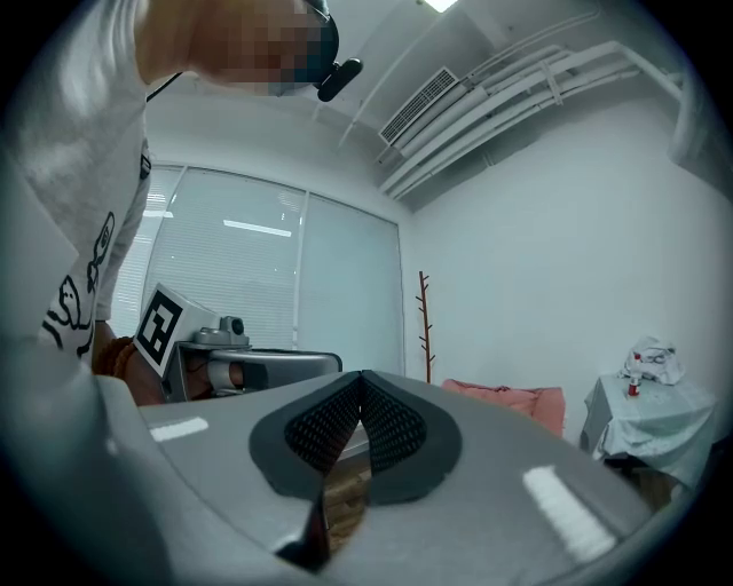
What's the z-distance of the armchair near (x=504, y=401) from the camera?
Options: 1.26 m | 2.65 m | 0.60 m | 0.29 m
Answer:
0.60 m
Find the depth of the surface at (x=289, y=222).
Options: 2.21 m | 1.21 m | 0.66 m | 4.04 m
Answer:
1.21 m
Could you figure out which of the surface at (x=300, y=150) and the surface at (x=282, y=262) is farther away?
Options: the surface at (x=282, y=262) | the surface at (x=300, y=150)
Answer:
the surface at (x=300, y=150)
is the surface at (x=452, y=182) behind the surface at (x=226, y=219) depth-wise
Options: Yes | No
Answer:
Yes
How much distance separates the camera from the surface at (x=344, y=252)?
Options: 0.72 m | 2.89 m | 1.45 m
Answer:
1.45 m
